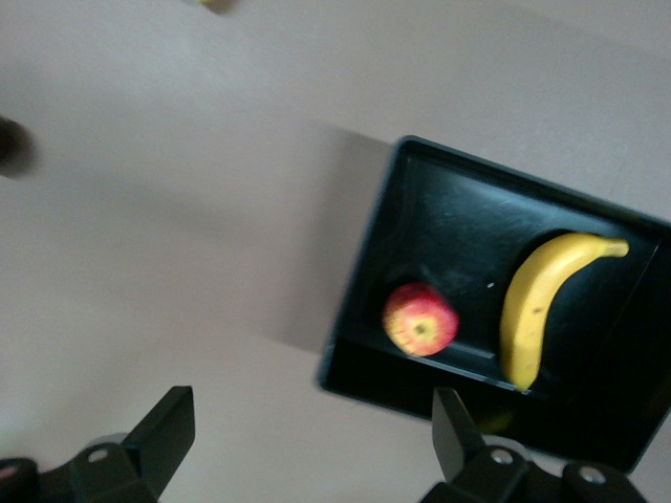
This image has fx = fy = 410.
- Is the spot at [300, 482] further back in the scene than the spot at [593, 301]? Answer in JSON.
- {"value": true}
- Is the spot at [115, 413] further back in the scene than the spot at [122, 179]? Answer in JSON.
- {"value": true}
- Range to the spot at [148, 123] in centimeters? Answer in JSON.
- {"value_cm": 42.0}
- the depth at the spot at [646, 53] in centimeters? Answer in JSON.
- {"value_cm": 38.3}
